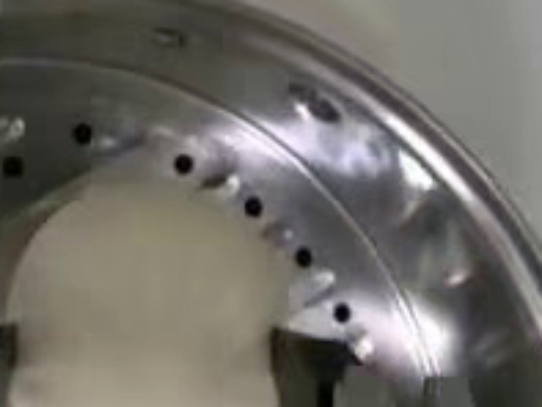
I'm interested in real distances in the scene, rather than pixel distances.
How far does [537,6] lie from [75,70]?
365 mm

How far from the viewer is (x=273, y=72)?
26.7 centimetres

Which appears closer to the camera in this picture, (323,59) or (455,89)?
(323,59)

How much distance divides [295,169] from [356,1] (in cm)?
24.2

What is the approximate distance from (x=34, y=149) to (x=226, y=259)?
70 mm

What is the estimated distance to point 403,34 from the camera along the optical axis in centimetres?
51.1

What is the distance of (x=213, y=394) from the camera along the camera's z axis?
23.6cm

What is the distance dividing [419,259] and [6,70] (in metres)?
0.136

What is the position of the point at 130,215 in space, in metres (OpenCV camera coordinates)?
(-0.038, 0.003, 0.241)

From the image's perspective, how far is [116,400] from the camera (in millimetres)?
231

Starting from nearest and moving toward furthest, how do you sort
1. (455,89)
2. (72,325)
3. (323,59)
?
(72,325)
(323,59)
(455,89)

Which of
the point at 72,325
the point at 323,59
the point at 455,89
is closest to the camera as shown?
the point at 72,325

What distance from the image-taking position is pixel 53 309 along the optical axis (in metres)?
0.232

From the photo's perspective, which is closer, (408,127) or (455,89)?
(408,127)

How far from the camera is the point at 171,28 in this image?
259mm

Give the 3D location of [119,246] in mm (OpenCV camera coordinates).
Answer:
(-41, 11, 238)

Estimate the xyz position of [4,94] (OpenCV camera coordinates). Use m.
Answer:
(-0.079, -0.032, 0.258)

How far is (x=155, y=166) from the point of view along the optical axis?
0.273 meters

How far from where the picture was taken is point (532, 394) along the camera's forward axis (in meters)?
0.283

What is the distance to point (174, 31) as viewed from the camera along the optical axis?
25.9 centimetres

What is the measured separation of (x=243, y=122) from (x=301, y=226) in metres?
0.037

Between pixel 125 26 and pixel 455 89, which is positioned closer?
pixel 125 26

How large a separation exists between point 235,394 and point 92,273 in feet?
0.158
